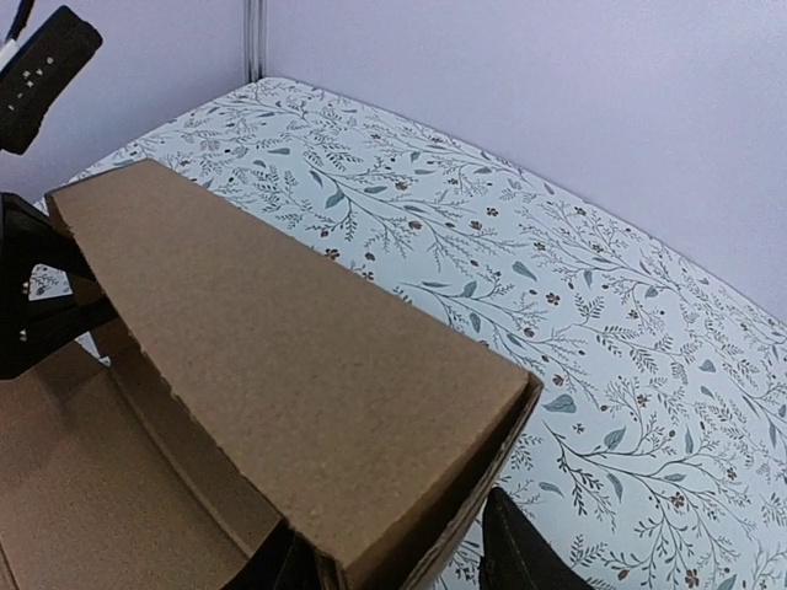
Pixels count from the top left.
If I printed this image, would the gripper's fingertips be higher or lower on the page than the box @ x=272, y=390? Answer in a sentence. The gripper's fingertips are lower in the image.
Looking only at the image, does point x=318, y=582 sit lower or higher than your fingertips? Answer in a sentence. In the image, point x=318, y=582 appears lower than the fingertips.
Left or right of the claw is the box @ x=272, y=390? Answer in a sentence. To reach the box @ x=272, y=390, the hand has to go left.
